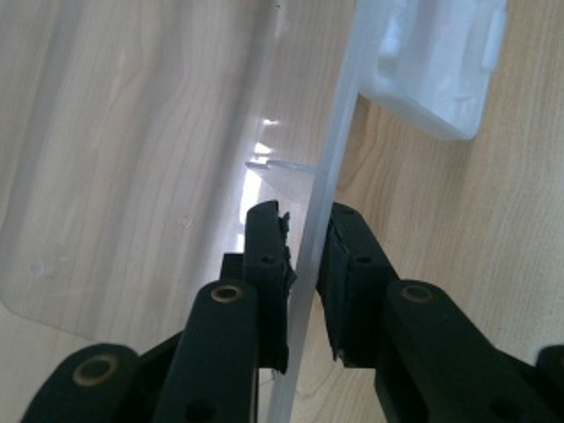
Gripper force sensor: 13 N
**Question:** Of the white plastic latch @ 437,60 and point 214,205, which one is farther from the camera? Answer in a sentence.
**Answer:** Point 214,205 is the more distant one.

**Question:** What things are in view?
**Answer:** Black gripper, clear plastic piece, small translucent white container, wood-grain surface

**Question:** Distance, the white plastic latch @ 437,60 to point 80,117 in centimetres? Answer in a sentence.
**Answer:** They're about 18.6 centimetres apart.

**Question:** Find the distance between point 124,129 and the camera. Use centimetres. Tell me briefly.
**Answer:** Approximately 20.7 centimetres.

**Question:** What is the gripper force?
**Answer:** 13 N

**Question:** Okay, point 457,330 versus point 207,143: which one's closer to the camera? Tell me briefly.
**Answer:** Going with point 457,330.

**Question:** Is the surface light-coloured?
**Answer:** Yes, it is light.

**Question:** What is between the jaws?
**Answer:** The edge of a clear plastic piece is between the black gripper jaws.

